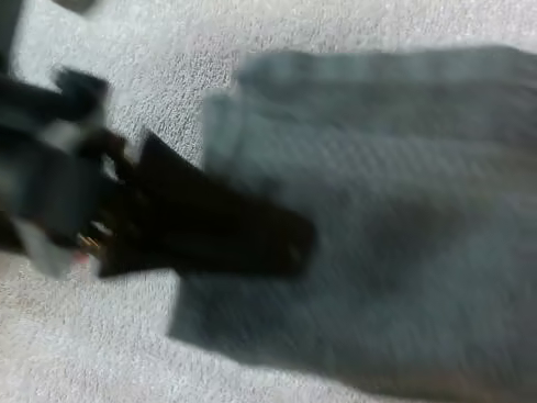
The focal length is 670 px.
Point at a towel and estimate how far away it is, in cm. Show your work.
Location: (383, 253)
Edge pixels: (351, 53), (351, 387)
Apparent span = 387 − 53 = 334 px
Physical span ≈ 16.9 cm
Distance = focal length × physical span / apparent span = 670 × 16.9 / 334 = 33.9 cm
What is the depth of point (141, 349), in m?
0.392
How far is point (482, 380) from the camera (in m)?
0.283
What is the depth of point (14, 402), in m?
0.442
